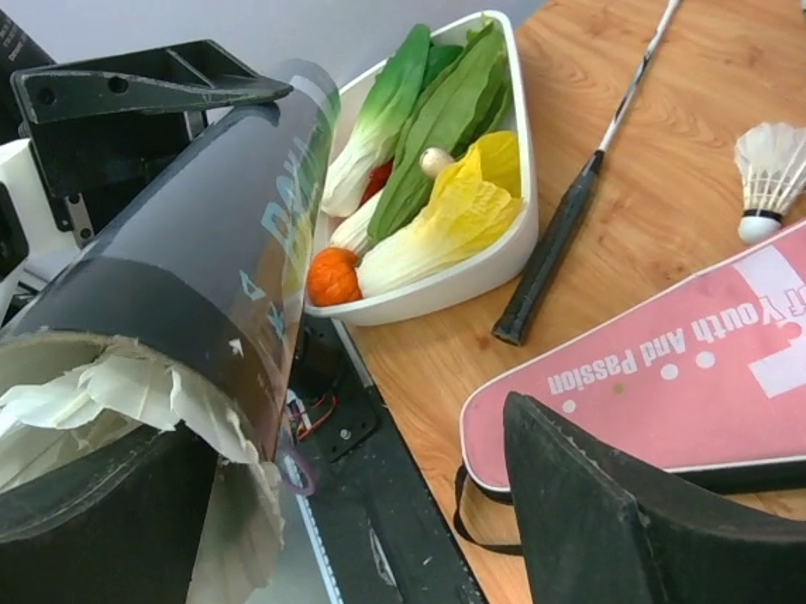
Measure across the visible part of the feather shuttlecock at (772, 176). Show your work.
Actual span ≈ 5.8 cm
Edges: (734, 146), (797, 196)
Span in the image = √((797 − 734)² + (196 − 146)²) = 80 px
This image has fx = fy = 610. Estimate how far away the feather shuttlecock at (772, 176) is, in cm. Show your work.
Distance from the camera = focal length × actual span / span in the image = 610 × 5.8 / 80 = 44.2 cm
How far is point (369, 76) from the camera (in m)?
0.761
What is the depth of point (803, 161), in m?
0.432
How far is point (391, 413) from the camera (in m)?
0.602
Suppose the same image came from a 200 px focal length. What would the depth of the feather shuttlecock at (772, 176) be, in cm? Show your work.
Distance from the camera = focal length × actual span / span in the image = 200 × 5.8 / 80 = 14.5 cm
